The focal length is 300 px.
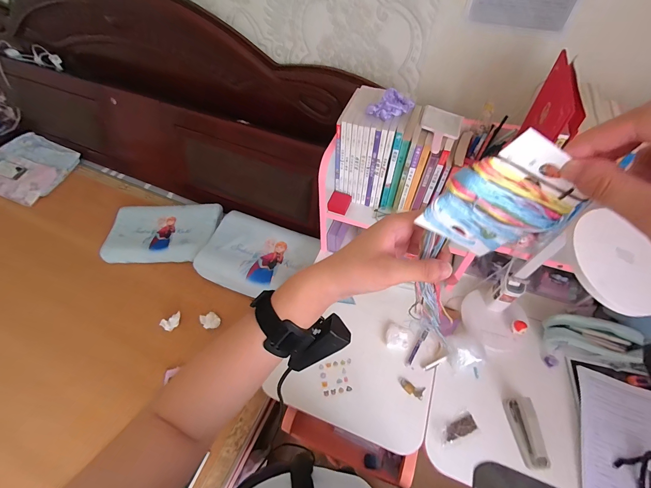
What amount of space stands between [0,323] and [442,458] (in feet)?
5.489

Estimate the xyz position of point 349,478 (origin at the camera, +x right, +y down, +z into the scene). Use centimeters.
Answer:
(3.2, 31.2, 39.5)

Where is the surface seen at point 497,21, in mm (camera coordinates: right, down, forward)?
(376, -484, 647)

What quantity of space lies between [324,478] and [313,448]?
0.429 meters

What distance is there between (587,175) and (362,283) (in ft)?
0.503

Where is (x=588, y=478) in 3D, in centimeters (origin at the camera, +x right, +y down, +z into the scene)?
(54.3, 48.5, 61.3)

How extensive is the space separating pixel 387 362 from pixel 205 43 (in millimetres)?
1304

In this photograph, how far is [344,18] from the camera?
74.9 centimetres

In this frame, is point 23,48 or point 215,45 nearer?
point 215,45

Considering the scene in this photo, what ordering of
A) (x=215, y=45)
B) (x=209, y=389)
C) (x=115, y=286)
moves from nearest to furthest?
1. (x=209, y=389)
2. (x=215, y=45)
3. (x=115, y=286)

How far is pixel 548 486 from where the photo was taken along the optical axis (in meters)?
0.613

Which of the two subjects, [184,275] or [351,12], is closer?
[351,12]

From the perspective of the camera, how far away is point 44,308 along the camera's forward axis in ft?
4.343

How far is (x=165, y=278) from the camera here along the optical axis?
1.161 metres

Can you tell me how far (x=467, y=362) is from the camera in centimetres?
73.1

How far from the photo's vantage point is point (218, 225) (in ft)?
3.835

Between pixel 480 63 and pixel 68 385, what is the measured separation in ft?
6.668

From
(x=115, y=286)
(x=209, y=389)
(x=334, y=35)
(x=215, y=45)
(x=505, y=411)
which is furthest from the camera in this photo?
(x=115, y=286)

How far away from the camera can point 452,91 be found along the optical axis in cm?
77.0

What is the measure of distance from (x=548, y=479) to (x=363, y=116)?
865mm

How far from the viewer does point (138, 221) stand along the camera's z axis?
1207 millimetres

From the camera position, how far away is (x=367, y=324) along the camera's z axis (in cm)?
80.5

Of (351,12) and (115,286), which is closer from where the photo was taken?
(351,12)
